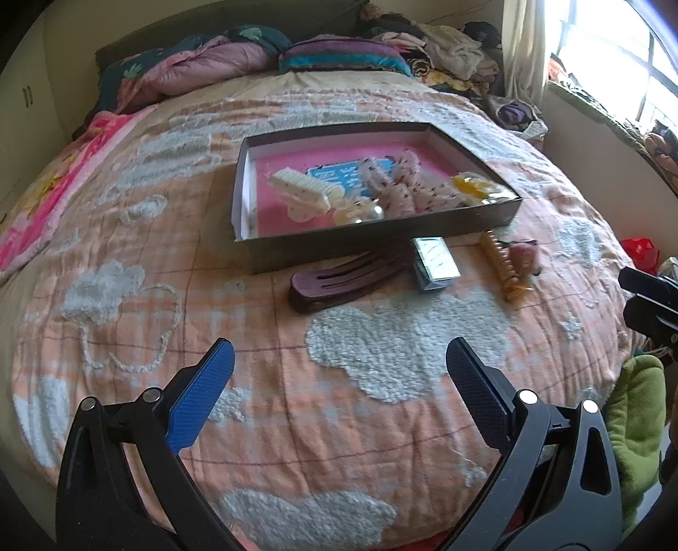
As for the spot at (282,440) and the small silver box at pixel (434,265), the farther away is the small silver box at pixel (434,265).
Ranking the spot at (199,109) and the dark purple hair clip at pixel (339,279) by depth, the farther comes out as the spot at (199,109).
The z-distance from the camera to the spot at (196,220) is 0.257 m.
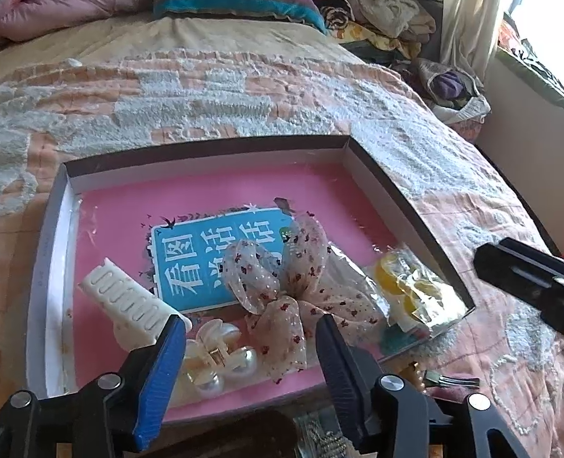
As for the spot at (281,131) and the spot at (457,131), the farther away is the spot at (457,131).
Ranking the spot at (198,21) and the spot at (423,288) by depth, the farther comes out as the spot at (198,21).
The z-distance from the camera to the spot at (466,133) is 1.250 m.
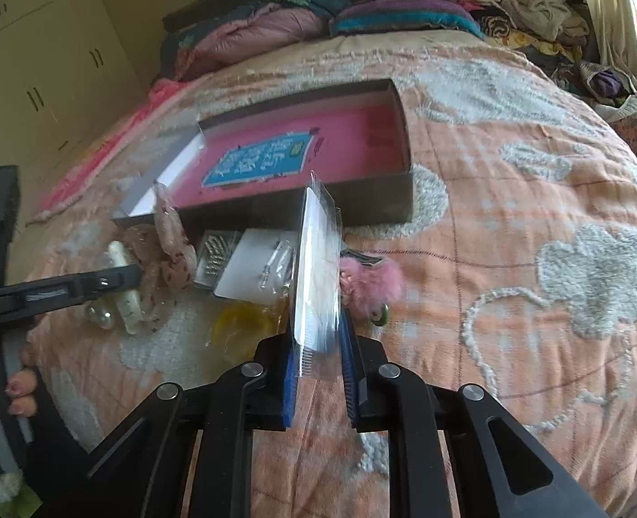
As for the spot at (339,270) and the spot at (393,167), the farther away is the spot at (393,167).
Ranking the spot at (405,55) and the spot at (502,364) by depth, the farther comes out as the spot at (405,55).
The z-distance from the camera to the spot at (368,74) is 0.431 m.
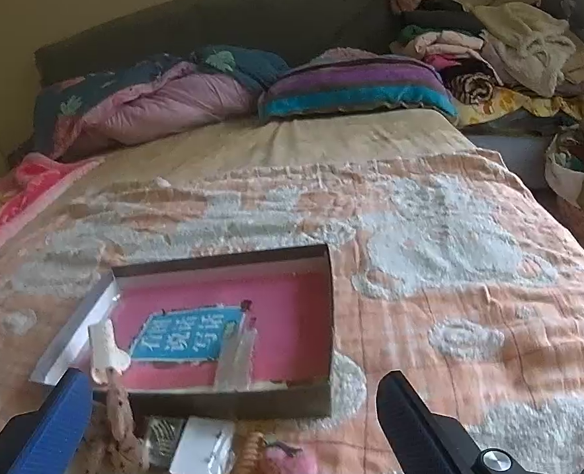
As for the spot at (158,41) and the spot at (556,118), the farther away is the spot at (158,41).
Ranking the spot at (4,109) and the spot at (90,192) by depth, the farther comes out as the spot at (4,109).
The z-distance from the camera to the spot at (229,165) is 0.973 m.
